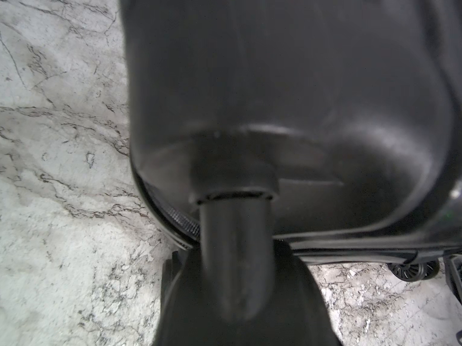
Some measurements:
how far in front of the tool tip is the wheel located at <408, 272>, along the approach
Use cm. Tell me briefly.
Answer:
The wheel located at <408, 272> is 13.9 cm ahead.
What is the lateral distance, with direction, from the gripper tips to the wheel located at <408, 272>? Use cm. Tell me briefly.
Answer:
23.4 cm right, more or less.
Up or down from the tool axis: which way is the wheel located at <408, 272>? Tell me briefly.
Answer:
Move down.
